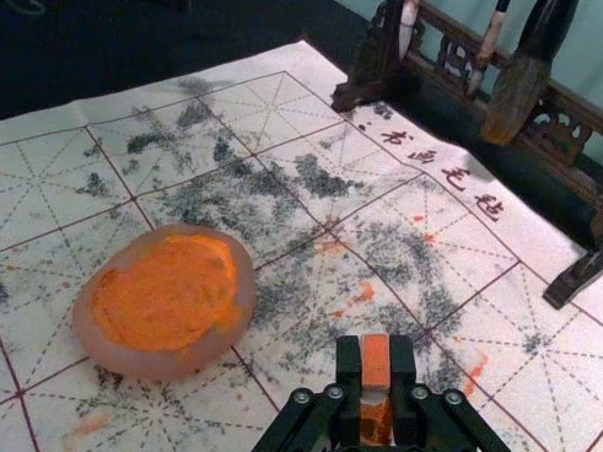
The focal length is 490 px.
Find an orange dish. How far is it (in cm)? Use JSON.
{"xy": [166, 306], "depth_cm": 26.7}
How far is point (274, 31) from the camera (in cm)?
55.4
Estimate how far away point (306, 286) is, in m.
0.31
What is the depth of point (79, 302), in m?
0.26
